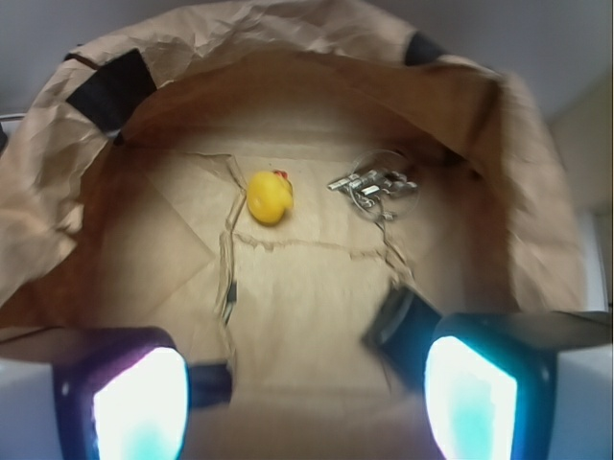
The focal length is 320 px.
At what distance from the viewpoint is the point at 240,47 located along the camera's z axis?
15.9 centimetres

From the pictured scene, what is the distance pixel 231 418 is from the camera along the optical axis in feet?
0.605

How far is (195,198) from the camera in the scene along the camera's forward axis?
0.217 metres

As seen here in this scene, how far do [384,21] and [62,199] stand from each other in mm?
168

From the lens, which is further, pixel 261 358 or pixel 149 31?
pixel 261 358

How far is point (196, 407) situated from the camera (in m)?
0.184

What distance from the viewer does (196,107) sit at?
0.703ft

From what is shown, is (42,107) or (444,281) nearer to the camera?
(42,107)

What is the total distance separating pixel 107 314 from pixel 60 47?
222 mm

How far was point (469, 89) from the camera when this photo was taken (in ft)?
0.470

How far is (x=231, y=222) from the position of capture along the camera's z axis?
0.215 meters

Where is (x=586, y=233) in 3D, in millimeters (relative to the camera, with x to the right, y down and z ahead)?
(227, -1, 224)

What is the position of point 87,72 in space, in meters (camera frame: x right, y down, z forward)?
(-0.088, -0.070, 0.129)

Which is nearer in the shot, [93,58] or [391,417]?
[93,58]

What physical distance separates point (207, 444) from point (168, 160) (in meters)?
0.186

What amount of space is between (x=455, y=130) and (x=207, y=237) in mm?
164

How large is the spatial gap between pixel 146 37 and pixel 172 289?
0.463 ft

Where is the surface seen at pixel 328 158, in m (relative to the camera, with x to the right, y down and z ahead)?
(0.027, -0.055, 0.229)

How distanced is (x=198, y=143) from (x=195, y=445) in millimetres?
196

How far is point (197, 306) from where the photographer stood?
0.656 feet

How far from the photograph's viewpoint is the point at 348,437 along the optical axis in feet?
0.605
